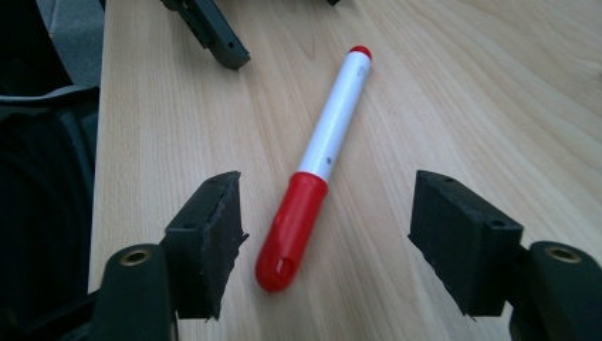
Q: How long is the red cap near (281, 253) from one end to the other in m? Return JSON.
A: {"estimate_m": 0.048}
